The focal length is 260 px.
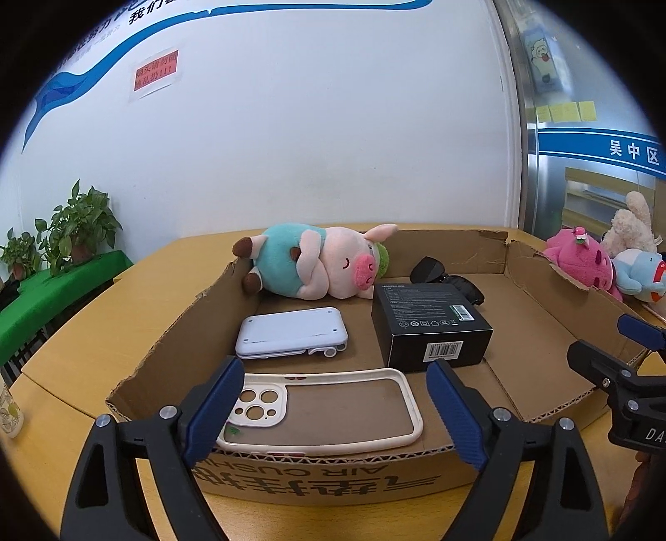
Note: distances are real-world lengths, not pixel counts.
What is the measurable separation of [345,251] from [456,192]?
0.700m

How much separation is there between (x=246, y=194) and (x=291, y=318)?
2.209 ft

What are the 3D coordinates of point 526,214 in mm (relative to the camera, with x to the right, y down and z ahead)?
(760, -293, 771)

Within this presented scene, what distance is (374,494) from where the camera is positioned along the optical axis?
0.329 feet

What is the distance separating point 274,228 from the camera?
0.307 meters

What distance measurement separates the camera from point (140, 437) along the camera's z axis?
2.10 inches

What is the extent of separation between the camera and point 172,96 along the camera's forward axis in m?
0.591

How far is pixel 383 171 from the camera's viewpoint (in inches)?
29.86

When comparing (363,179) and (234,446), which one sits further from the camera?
(363,179)

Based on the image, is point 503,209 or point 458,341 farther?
point 503,209

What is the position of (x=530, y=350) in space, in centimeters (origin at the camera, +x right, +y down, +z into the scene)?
(21.6, 6.9, 21.7)

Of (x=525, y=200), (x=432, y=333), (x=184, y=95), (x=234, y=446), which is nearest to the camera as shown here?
(x=234, y=446)

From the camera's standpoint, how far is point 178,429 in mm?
61

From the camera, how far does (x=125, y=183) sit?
0.713 meters

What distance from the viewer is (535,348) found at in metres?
0.217

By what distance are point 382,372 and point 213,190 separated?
2.715 ft

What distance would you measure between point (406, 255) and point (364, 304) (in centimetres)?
12.3

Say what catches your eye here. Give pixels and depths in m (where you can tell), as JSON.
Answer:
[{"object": "black box", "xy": [428, 329], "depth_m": 0.197}, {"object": "shallow cardboard tray", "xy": [538, 308], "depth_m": 0.290}, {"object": "beige plush", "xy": [630, 224]}, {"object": "pig plush", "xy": [316, 262], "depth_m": 0.297}, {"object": "pink plush", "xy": [583, 257]}, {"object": "blue plush", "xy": [640, 274]}]
